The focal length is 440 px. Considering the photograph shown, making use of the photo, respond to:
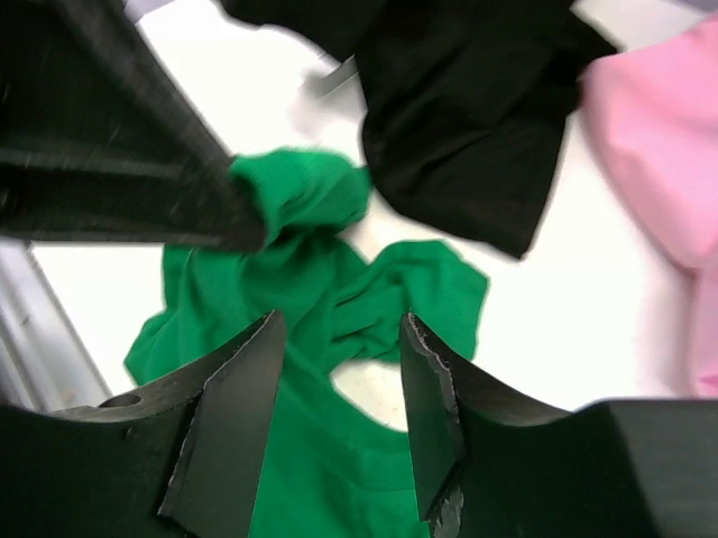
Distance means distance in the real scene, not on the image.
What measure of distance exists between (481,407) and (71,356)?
0.367 m

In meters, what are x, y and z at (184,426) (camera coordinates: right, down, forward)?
(-0.027, 0.024, 0.068)

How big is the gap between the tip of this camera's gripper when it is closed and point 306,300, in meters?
0.141

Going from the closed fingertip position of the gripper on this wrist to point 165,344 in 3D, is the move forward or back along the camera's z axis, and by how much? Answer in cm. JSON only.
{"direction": "forward", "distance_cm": 10.4}

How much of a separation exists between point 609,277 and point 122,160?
0.339 metres

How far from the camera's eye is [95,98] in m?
0.116

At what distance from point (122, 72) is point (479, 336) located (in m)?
0.274

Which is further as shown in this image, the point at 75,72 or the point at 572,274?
the point at 572,274

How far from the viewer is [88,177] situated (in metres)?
0.124

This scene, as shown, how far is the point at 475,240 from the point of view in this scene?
357 mm

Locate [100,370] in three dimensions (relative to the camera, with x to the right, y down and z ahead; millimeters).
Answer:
(-195, 71, 327)

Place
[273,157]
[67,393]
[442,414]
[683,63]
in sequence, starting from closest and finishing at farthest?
[442,414] < [273,157] < [67,393] < [683,63]

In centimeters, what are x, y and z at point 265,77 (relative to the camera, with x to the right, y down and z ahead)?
(-10.4, -22.0, 48.6)

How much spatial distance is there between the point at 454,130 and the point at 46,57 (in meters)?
0.347

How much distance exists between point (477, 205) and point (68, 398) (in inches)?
13.80

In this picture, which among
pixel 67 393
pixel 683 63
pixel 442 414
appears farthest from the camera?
pixel 683 63

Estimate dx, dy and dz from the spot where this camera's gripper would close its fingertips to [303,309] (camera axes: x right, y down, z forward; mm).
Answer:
(-30, 6, 136)

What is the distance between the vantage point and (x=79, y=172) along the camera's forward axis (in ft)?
0.402

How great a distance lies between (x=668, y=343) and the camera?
308 millimetres

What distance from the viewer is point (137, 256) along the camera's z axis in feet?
1.239

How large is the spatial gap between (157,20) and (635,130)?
567mm

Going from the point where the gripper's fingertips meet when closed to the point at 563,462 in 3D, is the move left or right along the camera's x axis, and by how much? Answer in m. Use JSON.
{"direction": "right", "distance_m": 0.025}

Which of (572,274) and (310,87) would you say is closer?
(572,274)

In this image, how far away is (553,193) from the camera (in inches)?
14.97

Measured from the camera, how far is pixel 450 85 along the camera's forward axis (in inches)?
16.51

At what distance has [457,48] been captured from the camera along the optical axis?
0.413 meters

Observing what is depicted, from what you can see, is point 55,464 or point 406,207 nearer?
point 55,464
